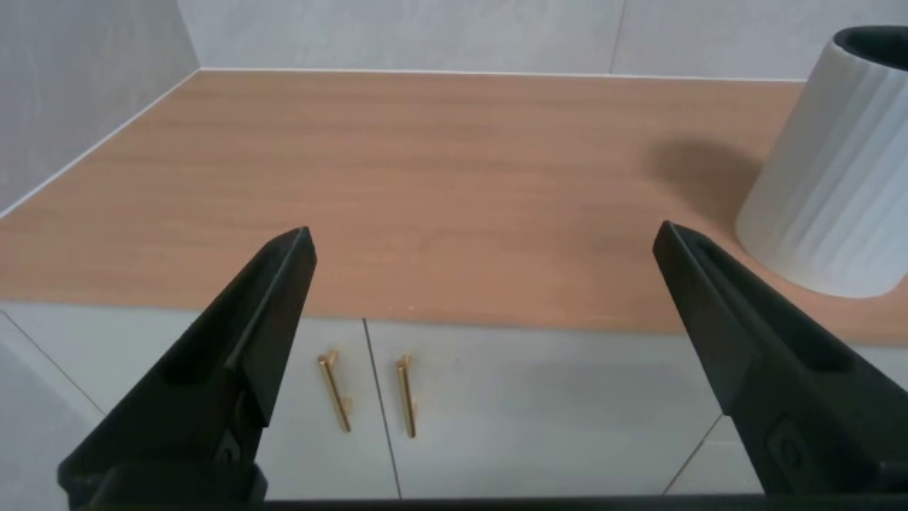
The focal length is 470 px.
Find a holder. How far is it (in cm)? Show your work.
Location: (837, 171)
Edges: (822, 51), (822, 293)
Size in pixels = 293 − 51 = 242 px
Physical size ≈ 21.1 cm
Distance from the camera = focal length × physical size ÷ size in pixels = 470 × 21.1 ÷ 242 = 41.0 cm
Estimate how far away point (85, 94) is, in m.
0.637
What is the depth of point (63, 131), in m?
0.607
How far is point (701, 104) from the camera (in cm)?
77.4
